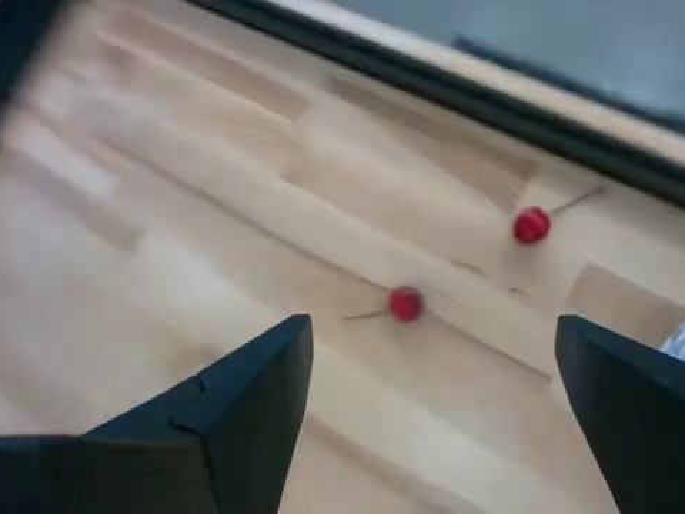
The true width of the red berry at (x=534, y=222) is 0.021 metres.
Going straight from the red cherry at (x=407, y=304) to the red berry at (x=534, y=222) covers 0.093 metres.
The camera is separated from the red berry at (x=534, y=222) by 0.284 metres.
